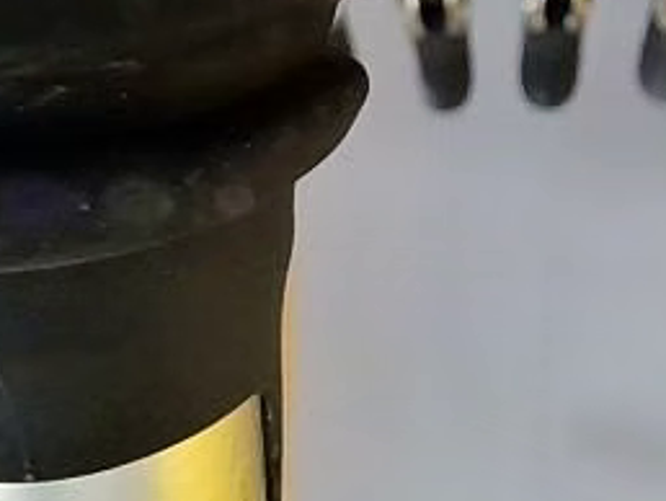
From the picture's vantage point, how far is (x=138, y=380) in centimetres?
6.4

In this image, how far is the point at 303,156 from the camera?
64 mm

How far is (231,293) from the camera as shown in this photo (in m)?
0.065

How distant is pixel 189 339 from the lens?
64mm

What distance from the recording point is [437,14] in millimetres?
146

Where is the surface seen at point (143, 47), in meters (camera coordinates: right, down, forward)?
(-0.011, -0.013, 0.050)

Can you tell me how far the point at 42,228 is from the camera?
52 mm

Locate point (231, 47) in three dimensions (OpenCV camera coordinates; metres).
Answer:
(-0.007, -0.014, 0.056)

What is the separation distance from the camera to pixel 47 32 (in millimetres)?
47

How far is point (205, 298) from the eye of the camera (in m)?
0.064

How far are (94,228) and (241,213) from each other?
1.1cm

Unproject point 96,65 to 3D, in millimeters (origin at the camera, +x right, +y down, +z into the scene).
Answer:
(-14, -11, 49)

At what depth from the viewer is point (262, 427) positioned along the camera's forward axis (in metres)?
0.077
